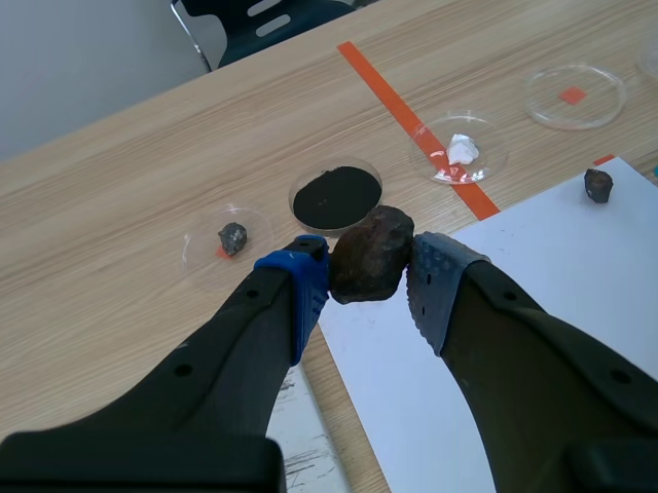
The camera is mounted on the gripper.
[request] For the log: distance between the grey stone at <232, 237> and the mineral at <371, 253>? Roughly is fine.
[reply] 24 centimetres.
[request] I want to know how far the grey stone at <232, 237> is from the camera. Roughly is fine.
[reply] 36 centimetres.
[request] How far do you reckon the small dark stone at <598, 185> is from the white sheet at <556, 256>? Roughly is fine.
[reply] 7 centimetres.
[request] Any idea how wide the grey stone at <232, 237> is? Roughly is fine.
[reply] 3 centimetres.
